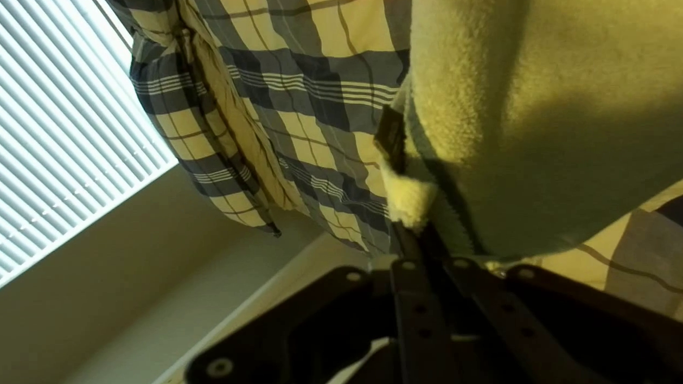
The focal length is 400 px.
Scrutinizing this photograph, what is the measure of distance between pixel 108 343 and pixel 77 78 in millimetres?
1394

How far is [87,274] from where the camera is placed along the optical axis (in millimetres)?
1923

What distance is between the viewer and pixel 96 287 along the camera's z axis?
77.83 inches

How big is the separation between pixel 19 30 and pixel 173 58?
666 mm

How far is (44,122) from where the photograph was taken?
1.550 metres

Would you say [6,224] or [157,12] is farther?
[6,224]

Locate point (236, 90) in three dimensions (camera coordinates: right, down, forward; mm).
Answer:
(-311, -302, 1185)

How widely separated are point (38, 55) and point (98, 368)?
5.051 ft

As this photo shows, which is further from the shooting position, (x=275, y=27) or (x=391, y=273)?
(x=275, y=27)

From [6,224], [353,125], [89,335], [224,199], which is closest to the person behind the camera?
[353,125]

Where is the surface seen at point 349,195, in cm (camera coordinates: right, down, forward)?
(2.0, 0.9, 97.9)

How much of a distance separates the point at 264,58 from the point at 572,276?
2.383 feet

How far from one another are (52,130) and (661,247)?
6.244 feet

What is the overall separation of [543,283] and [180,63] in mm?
1233

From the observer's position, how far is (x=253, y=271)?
208.8 cm

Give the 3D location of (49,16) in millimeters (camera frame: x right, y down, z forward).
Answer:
(-1020, -614, 1400)

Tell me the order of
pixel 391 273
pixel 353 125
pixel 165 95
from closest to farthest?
1. pixel 391 273
2. pixel 353 125
3. pixel 165 95

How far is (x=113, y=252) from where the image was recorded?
195.0cm

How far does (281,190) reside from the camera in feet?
5.058

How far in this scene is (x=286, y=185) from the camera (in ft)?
4.723

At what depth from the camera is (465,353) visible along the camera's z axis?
9.0cm

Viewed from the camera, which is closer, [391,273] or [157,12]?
[391,273]

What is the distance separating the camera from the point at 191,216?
210.3cm
